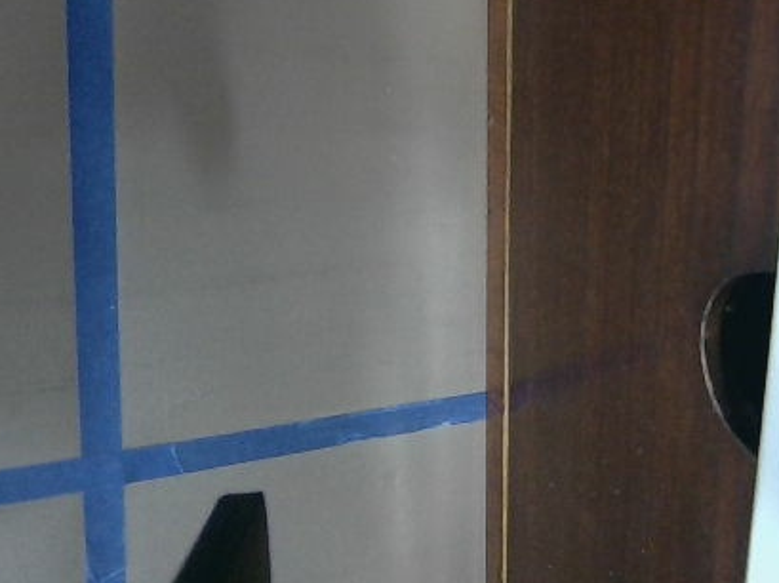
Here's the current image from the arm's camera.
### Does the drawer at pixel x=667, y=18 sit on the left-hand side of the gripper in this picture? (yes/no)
No.

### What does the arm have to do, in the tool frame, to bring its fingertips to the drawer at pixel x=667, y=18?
Right: 3.1 centimeters, up: 9.0 centimeters, forward: 3.7 centimeters.

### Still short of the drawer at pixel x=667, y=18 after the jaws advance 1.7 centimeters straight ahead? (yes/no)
Yes.

